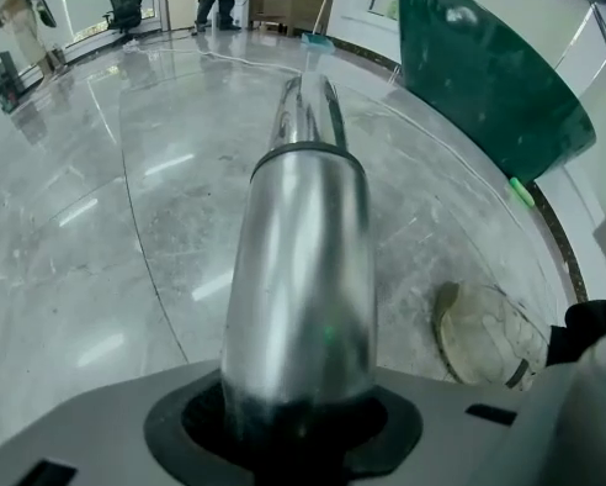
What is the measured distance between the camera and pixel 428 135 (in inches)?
18.96

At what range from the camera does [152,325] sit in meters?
0.11

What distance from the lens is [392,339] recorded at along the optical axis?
0.16m

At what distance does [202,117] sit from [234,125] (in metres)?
0.06

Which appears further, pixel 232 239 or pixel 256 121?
pixel 256 121

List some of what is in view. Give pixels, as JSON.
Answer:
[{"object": "floor", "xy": [75, 271]}]

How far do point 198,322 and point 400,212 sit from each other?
10.67 inches

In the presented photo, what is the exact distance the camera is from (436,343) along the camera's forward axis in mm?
165

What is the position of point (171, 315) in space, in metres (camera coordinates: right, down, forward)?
(-0.104, 0.056, 0.121)

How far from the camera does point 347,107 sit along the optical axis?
1.330 feet

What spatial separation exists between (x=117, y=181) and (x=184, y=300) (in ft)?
0.62

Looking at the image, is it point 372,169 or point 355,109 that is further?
point 355,109

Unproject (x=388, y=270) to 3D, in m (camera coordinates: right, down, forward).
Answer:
(0.093, 0.029, 0.194)

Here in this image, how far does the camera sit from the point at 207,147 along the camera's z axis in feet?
0.74

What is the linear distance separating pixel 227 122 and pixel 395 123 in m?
0.42

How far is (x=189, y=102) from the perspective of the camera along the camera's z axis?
285mm

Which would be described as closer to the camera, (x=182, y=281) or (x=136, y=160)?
(x=182, y=281)

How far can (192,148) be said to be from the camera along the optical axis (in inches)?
8.59
